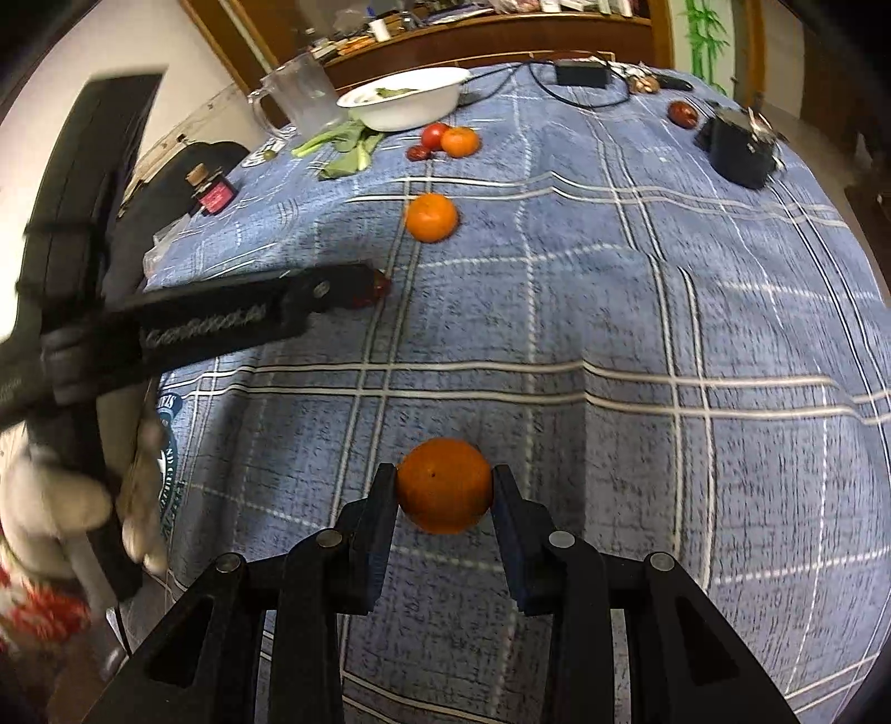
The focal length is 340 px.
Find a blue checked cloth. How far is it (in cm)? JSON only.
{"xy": [669, 348], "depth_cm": 13.1}
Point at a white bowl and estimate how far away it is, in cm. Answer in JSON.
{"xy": [431, 101], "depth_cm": 26.3}
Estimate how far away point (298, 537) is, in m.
0.148
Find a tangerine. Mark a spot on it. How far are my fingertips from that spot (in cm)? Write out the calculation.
Where the fingertips would meet: pixel (443, 478), depth ~ 12.9 cm
Tangerine: pixel (444, 481), depth ~ 10.4 cm
Ahead = object depth - fingertip depth = 10.4 - 12.9 = -2.5 cm
Right of the fingertips ~ 0.0 cm
Down from the fingertips ~ -0.6 cm
Total distance = sqrt(ahead**2 + right**2 + down**2) = sqrt((-2.5)**2 + 0.0**2 + (-0.6)**2) = 2.6 cm
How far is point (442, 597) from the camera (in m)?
0.118
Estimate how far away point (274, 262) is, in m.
0.235
